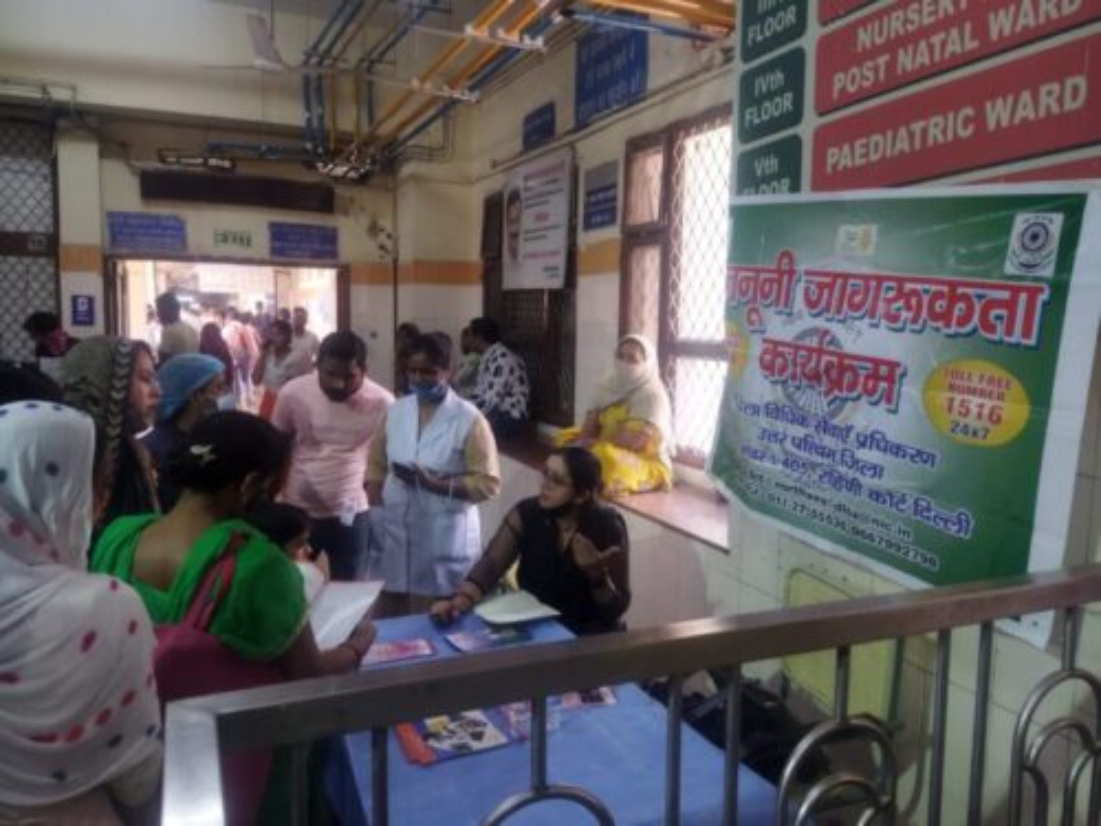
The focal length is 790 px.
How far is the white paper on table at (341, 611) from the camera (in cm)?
182.8
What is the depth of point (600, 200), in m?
4.36
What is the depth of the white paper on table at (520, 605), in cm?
211.9
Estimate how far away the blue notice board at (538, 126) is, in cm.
507.8
